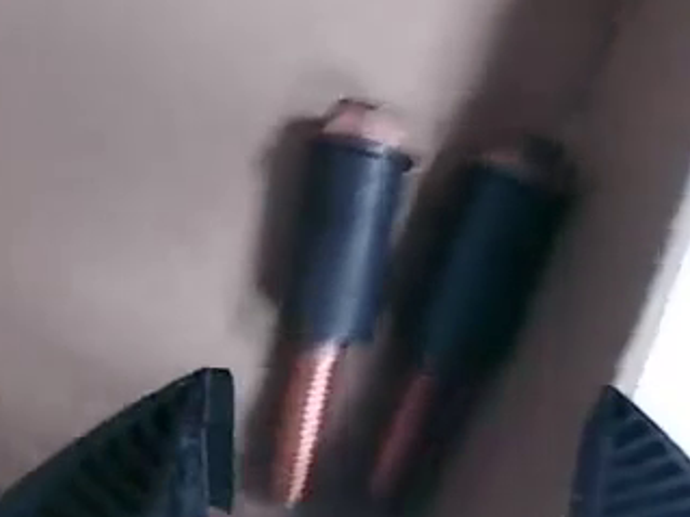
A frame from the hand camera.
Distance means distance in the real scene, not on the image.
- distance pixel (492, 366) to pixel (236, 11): 84 millimetres
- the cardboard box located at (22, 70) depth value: 184 millimetres
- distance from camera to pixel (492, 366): 186 millimetres
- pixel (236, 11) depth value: 190 millimetres
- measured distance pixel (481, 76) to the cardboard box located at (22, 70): 90 millimetres
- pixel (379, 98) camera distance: 193 millimetres
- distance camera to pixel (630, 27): 195 millimetres
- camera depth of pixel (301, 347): 187 millimetres
